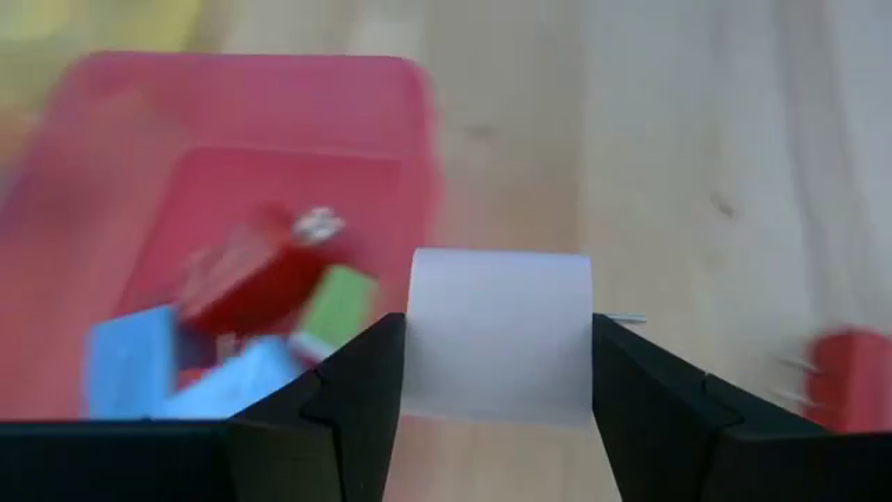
How wide is the small red plastic block located at column 252, row 279 where the fingers would close on it? 5.7cm
Checking: how far is the small red plastic block located at column 252, row 279 from my camera right now? 19.0cm
How distant is the blue charger block located at column 131, row 357 from the small red plastic block located at column 252, row 279? 7.3cm
